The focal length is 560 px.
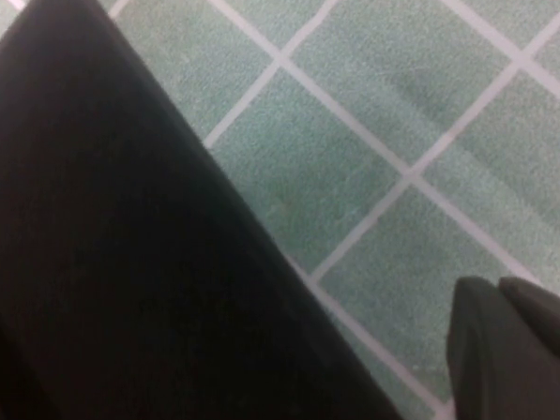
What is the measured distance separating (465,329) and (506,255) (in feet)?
0.14

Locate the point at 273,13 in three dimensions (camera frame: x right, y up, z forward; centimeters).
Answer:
(-0.2, 5.4, 15.6)

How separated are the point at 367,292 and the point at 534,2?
85 millimetres

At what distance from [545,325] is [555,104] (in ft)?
0.23

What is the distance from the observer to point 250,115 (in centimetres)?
15.5

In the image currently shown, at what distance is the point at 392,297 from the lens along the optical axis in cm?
14.7

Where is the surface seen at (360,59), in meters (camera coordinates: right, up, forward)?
(0.021, 0.040, 0.151)

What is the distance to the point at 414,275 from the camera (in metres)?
0.15

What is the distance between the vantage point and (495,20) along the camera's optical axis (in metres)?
0.15

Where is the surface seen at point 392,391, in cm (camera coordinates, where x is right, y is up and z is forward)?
(2.9, -4.7, 14.6)

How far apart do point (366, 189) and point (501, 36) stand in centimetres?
5.1

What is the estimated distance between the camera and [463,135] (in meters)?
0.15

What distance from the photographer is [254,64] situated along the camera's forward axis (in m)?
0.16

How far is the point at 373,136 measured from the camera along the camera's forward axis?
0.15 metres

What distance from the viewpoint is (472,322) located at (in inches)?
3.96

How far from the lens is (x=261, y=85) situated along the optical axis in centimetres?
15.5

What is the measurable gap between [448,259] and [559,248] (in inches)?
1.03
